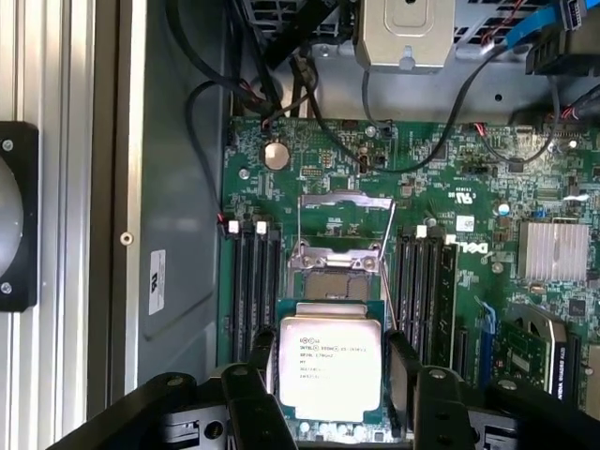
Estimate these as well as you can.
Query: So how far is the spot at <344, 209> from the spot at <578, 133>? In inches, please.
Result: I get 7.1 in.
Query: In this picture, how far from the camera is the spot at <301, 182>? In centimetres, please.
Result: I'd say 28.2 cm.
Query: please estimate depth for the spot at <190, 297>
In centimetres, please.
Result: Maybe 22.8 cm.
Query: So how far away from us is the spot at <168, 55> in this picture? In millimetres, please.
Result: It's 174 mm away.
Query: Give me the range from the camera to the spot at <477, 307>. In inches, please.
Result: The spot at <477, 307> sits about 11.0 in away.
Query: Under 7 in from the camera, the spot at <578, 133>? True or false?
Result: false
